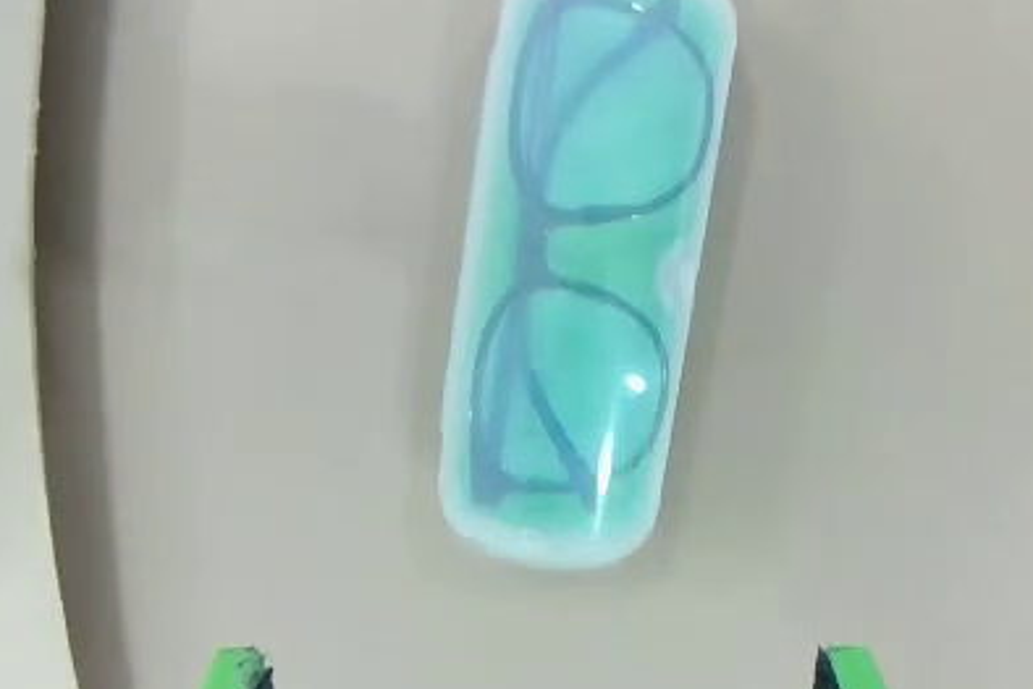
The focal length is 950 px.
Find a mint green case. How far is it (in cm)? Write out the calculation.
Pixel: (583, 368)
Edges: (465, 236), (695, 275)
Size in the image = sqrt((695 - 465)**2 + (275 - 236)**2) = 233 px
Actual size ~ 6.0 cm
Depth = focal length * actual size / size in the image = 950 * 6.0 / 233 = 24.5 cm
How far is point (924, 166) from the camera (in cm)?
25.5
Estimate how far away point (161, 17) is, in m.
0.24
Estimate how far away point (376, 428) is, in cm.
27.2
